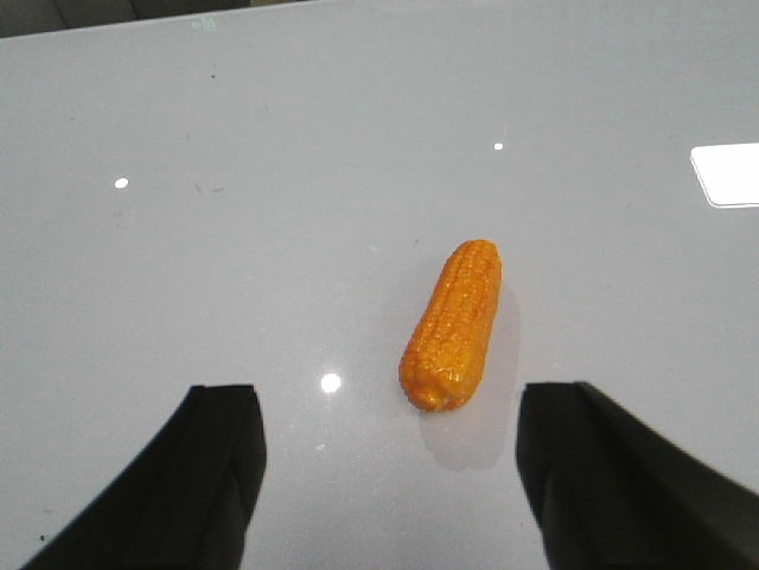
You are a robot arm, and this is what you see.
The corn at [441, 367]: how wide?
Answer: 1.6 in
